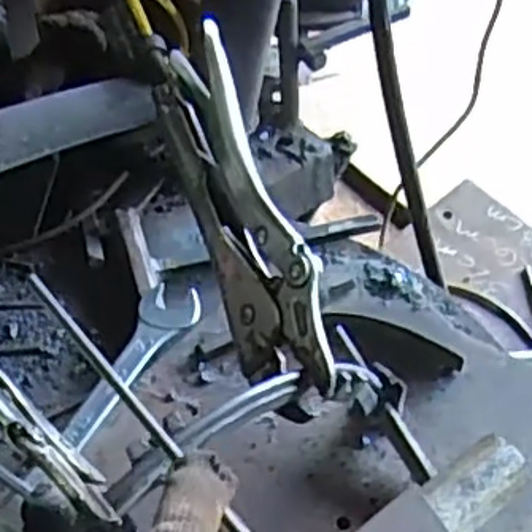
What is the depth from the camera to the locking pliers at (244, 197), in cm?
47.2
